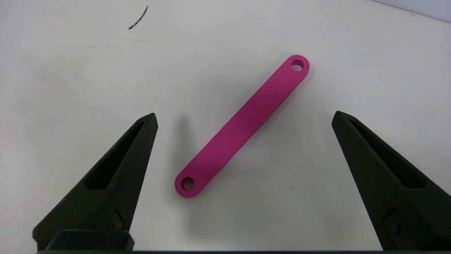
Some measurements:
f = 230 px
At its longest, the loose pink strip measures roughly 13 cm.
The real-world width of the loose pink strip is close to 2 cm.
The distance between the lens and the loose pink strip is 15 cm.
